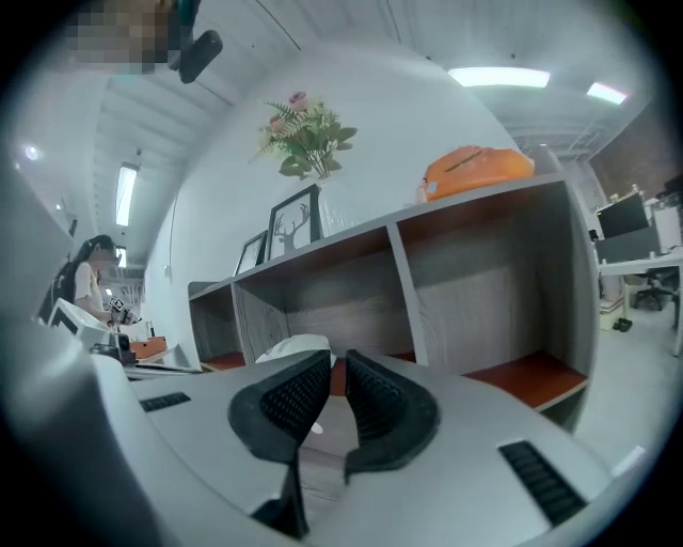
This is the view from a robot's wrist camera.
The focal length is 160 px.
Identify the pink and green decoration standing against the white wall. A bouquet of flowers
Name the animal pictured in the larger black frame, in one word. Deer
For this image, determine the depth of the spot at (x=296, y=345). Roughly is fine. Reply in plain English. Looking through the camera, the spot at (x=296, y=345) is about 25 centimetres away.
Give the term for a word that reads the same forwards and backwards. A palindrome
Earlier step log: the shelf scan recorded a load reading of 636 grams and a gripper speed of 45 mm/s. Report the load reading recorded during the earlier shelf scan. The load reading was 636 grams.
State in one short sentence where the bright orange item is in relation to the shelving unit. The orange item is on top of the shelving unit.
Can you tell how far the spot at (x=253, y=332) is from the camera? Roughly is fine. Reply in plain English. The camera sees the spot at (x=253, y=332) at a depth of 30 centimetres.
